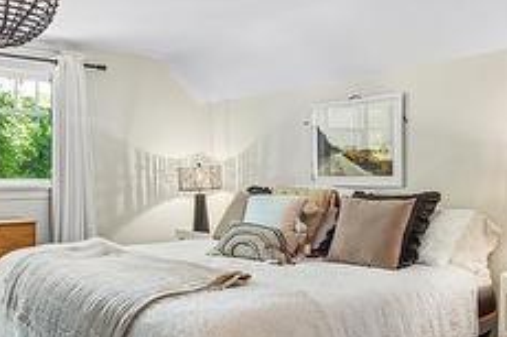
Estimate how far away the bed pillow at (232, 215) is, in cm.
347.3
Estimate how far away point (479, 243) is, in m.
2.729
